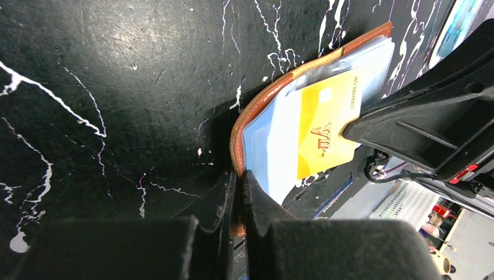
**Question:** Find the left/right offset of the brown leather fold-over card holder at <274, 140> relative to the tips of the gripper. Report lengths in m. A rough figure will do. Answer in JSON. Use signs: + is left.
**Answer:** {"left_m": -0.02}

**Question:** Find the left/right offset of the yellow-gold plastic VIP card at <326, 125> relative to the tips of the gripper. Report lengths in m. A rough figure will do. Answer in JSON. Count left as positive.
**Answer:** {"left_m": -0.06}

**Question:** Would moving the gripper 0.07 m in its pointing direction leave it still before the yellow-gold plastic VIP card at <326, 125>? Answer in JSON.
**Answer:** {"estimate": false}

